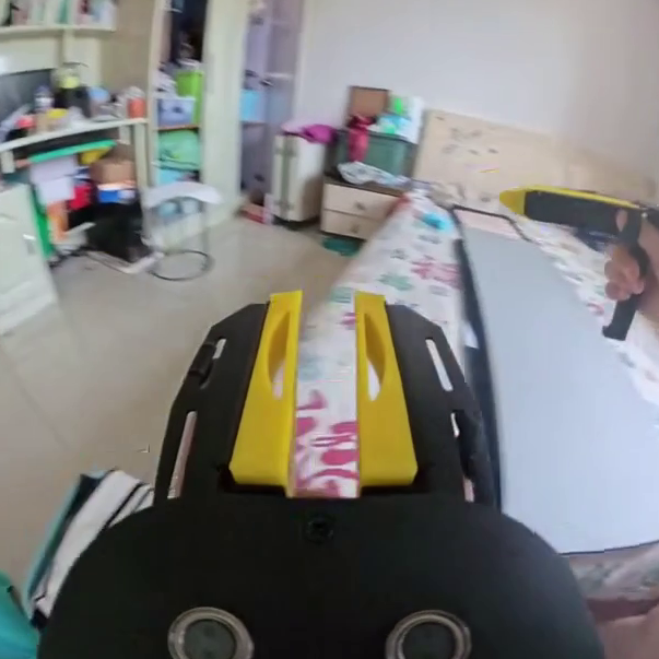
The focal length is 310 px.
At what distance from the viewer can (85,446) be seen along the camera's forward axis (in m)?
1.12

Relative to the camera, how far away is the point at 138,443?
1.22m

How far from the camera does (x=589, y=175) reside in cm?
176.4

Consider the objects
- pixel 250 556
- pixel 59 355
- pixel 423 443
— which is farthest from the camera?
pixel 59 355

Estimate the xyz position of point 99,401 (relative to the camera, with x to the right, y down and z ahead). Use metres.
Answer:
(-1.187, 0.413, 1.324)

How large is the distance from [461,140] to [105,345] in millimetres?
2962

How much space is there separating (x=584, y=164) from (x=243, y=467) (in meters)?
3.01

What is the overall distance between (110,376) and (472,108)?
10.393ft

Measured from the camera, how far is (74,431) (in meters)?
1.16

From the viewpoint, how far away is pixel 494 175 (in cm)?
203.4

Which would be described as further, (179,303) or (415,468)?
(179,303)

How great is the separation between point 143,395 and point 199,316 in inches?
27.23

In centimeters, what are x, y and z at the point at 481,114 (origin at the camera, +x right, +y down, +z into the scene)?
(124.8, -169.0, 188.9)

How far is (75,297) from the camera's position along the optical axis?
188.0cm

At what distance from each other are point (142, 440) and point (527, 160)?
314.4cm

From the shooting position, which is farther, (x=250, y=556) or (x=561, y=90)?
(x=561, y=90)

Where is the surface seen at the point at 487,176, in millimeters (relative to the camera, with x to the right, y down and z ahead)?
(1283, -1186, 2054)

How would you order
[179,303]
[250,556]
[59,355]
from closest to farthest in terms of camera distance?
1. [250,556]
2. [59,355]
3. [179,303]

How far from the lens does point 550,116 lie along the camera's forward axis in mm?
1667

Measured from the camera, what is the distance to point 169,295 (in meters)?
2.07

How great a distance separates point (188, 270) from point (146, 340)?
0.85m

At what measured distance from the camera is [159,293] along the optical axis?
6.809ft

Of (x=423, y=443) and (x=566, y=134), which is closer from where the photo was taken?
(x=423, y=443)
